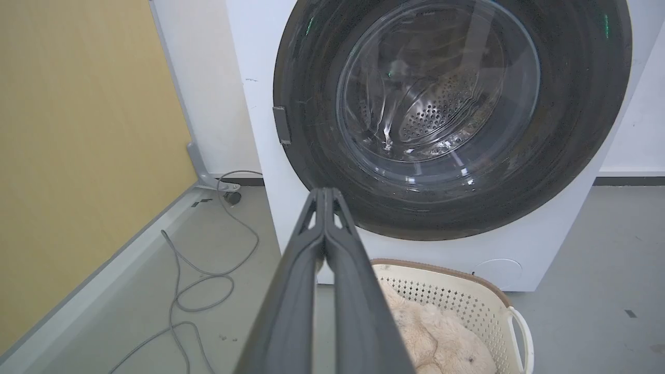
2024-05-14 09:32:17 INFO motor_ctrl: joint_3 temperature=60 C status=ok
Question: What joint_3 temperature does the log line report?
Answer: The log line reports 60 C for joint_3.

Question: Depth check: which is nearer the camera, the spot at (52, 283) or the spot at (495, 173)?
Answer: The closer one is the spot at (495, 173).

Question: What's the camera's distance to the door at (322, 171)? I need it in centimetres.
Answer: Looks like 45.3 cm.

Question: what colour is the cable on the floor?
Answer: The cable is grey.

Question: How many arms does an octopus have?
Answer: An octopus has eight arms.

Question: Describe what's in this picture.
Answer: A gripper points toward a front-loading washing machine with a closed round door, with a laundry basket holding fluffy fabric in front of it and a cable lying on the floor to the left.

